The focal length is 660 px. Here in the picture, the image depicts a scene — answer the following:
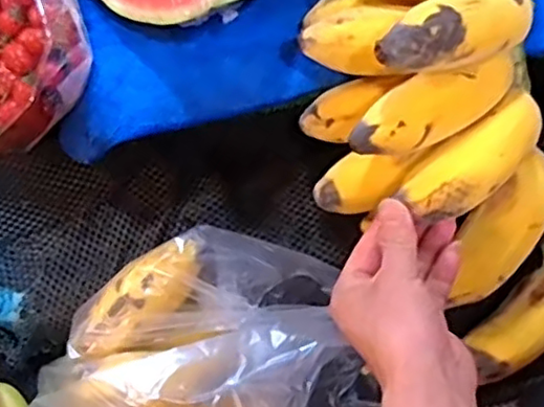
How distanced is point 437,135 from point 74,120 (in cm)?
25.1

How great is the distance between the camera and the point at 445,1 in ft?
1.331

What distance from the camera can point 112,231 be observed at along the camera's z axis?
0.509 meters

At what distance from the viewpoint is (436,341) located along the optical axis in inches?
15.59

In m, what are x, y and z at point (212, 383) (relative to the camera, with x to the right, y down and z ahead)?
(-0.039, 0.119, 0.428)

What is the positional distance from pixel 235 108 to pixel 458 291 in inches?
8.60

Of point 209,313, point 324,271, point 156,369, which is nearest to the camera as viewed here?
point 156,369

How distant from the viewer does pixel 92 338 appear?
448 millimetres

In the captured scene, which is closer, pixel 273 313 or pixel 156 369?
pixel 156 369

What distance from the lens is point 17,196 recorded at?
51.2cm

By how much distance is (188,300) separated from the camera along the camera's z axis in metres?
0.458

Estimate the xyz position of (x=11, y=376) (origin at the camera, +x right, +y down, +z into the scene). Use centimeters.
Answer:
(-21.0, 14.0, 50.1)

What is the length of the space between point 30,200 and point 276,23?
236 mm

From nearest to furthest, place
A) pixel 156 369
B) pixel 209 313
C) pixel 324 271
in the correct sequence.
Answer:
pixel 156 369 → pixel 209 313 → pixel 324 271

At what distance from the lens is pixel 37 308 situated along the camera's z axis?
480 millimetres

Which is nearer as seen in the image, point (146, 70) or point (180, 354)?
point (180, 354)

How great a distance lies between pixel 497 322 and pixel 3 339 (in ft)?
1.305

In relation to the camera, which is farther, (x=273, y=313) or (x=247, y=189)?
(x=247, y=189)

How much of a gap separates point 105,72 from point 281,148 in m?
0.152

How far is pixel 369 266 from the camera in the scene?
45.4 centimetres

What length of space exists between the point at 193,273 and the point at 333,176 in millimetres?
125

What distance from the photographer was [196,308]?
0.460m

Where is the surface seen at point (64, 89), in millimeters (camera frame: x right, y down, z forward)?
(-146, -81, 452)
